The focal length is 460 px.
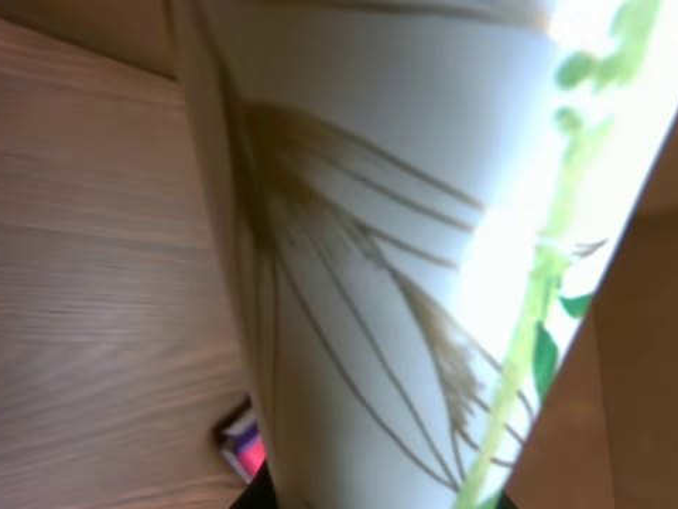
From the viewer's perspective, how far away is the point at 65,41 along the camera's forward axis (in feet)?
1.314

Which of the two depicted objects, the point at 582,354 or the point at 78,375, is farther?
the point at 582,354

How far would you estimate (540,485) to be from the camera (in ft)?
2.559

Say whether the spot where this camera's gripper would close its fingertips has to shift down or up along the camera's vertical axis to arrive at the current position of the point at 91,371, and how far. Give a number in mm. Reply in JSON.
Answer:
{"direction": "down", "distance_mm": 59}

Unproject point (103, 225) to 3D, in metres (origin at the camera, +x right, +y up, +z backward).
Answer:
(-0.198, 0.025, -0.400)

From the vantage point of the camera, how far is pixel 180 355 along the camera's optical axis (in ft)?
1.388

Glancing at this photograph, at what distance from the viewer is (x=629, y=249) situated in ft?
3.196

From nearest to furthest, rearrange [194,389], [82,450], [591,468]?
[82,450], [194,389], [591,468]

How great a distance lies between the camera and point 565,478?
0.838m

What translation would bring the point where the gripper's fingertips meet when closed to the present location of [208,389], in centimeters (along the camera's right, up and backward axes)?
(-12.6, -9.2, -34.0)

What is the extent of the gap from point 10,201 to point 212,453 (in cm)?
26.8

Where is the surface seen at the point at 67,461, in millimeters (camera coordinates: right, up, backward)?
(-206, -157, -358)

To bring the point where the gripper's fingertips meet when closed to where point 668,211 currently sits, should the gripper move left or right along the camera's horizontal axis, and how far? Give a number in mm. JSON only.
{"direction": "right", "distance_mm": 648}

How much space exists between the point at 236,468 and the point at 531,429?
0.578m

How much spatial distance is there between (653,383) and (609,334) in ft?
0.428

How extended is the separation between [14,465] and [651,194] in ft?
3.114

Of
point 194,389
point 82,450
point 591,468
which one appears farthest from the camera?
point 591,468

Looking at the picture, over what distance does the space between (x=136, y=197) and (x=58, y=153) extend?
66 millimetres

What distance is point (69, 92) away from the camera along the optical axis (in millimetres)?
398

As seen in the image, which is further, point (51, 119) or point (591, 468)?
point (591, 468)

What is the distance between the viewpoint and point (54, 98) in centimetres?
39.0

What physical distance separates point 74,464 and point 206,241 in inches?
8.32

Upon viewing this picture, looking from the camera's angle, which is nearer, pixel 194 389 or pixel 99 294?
pixel 99 294

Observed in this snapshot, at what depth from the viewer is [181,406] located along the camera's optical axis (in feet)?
1.369

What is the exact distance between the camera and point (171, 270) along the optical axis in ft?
1.411

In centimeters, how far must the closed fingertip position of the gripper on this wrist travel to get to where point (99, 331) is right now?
35.4

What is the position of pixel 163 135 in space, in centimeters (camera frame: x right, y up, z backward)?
(-16.6, 11.3, -44.4)
